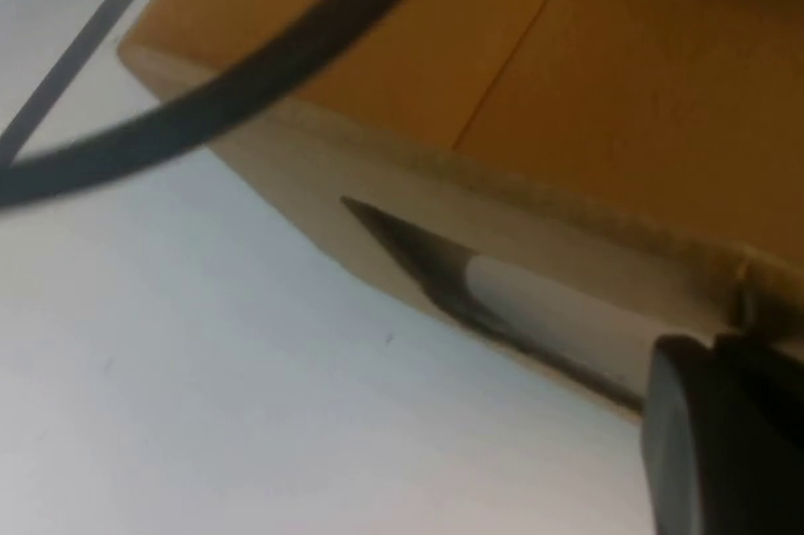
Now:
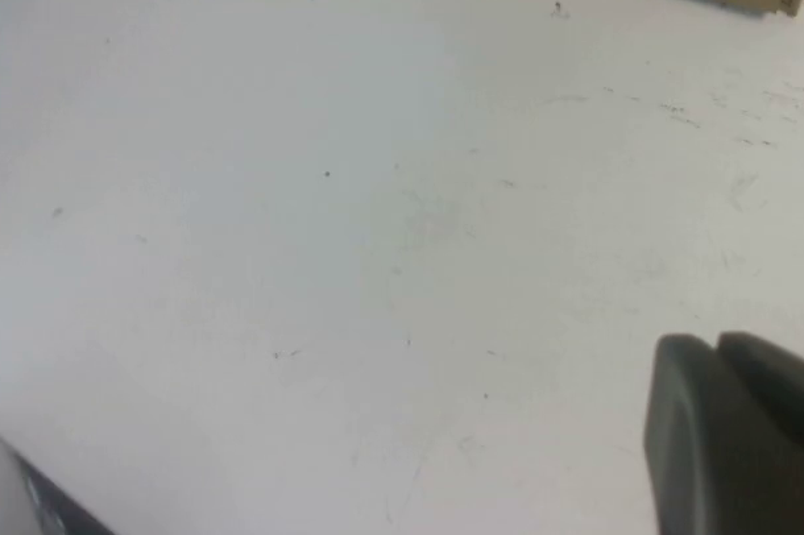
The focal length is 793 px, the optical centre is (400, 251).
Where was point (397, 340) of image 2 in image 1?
out of view
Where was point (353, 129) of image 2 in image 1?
out of view
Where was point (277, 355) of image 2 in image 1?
out of view
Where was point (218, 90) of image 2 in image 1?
[253, 481]
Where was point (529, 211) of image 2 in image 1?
out of view
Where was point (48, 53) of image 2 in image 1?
[44, 373]
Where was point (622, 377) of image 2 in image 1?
out of view
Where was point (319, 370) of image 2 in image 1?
out of view
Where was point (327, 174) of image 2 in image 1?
out of view
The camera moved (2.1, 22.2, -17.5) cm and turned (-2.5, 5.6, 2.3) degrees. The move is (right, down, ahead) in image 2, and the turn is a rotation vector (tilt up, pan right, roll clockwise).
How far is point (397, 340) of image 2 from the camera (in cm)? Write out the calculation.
Match in image 1: out of view, so can't triangulate
Depth ~ 45.4 cm
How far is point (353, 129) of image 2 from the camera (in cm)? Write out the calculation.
Match in image 1: out of view, so can't triangulate
Depth ~ 53.6 cm
